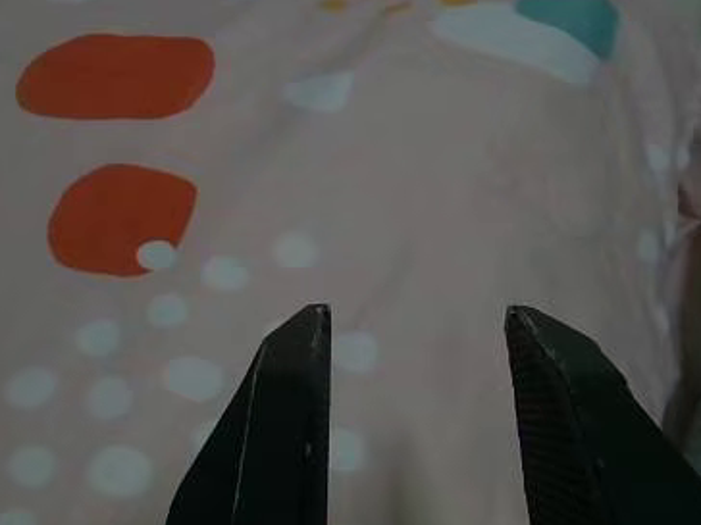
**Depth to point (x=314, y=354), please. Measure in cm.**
Roughly 9.5 centimetres.

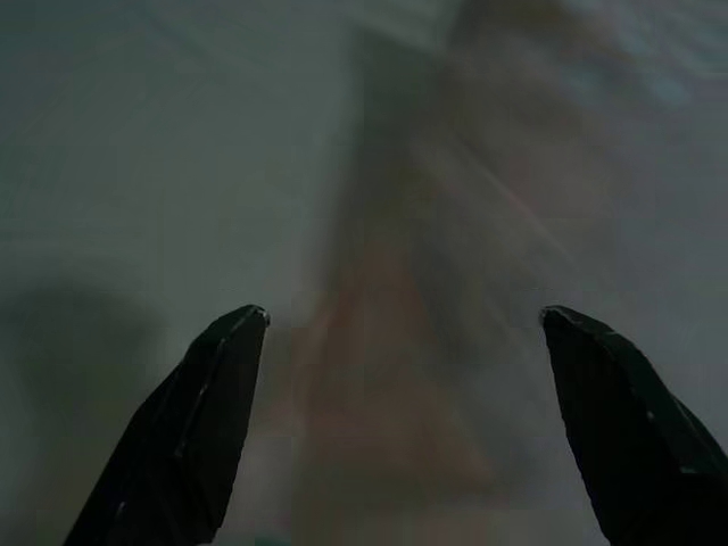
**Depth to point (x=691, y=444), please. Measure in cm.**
Roughly 6.8 centimetres.

